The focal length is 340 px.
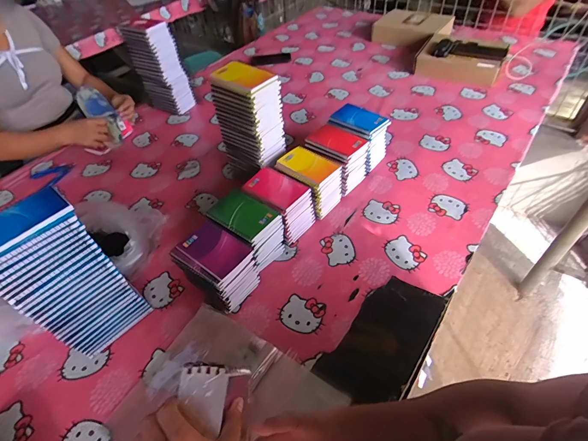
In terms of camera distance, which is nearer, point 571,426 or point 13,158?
point 571,426

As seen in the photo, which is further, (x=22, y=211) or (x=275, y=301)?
(x=275, y=301)

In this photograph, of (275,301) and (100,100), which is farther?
(100,100)

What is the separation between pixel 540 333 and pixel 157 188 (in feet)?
5.693

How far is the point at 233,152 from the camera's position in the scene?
861 mm

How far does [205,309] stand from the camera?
2.174ft

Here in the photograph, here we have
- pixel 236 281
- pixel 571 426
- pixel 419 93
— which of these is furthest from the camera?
pixel 419 93

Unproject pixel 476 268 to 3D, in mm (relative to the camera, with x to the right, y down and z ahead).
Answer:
(976, 255, 1795)

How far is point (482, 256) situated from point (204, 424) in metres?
1.867

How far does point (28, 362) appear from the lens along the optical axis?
0.630 metres

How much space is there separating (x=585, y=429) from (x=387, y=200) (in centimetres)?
64.0

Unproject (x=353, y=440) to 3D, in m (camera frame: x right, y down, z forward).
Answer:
(0.076, 0.284, 0.433)

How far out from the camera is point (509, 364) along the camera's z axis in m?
1.438

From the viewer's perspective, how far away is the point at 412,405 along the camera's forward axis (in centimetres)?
43.8

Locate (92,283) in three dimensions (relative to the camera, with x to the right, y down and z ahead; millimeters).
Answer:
(-334, 104, 555)

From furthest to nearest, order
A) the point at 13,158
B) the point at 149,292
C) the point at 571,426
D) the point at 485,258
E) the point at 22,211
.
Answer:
the point at 485,258, the point at 13,158, the point at 149,292, the point at 22,211, the point at 571,426

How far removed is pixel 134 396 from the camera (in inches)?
22.45

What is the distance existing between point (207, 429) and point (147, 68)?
1112mm

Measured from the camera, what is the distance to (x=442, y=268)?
696mm

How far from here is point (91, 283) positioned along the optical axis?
554 millimetres

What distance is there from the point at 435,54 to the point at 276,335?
1115mm

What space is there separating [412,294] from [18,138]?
43.94 inches

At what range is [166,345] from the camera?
0.624m
